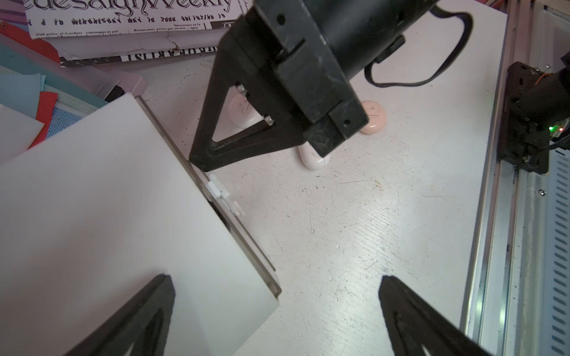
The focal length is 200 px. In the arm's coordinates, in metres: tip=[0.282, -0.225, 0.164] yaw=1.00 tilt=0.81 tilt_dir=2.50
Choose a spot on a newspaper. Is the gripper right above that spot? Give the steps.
Newspaper: pixel (56, 17)
Where the gripper would land: (276, 264)
Error right in the picture ≈ -0.250 m
Error up in the picture ≈ 0.245 m
Picture right, in the arm's axes = (cos(yaw), sin(yaw)) = (cos(1.00), sin(1.00)) = (0.540, 0.841)
Picture up, in the arm's axes = (-sin(yaw), cos(yaw)) = (-0.841, 0.540)
Move = error right × picture right + error up × picture up = -0.250 × (0.540, 0.841) + 0.245 × (-0.841, 0.540) = (-0.341, -0.078) m
Goal = tip + move = (0.282, -0.225) + (-0.341, -0.078) = (-0.059, -0.303) m
Length of the move = √((-0.341)² + (-0.078)²) = 0.350 m
Lined up (within 0.02 m)? 0.350 ≥ 0.02, so no
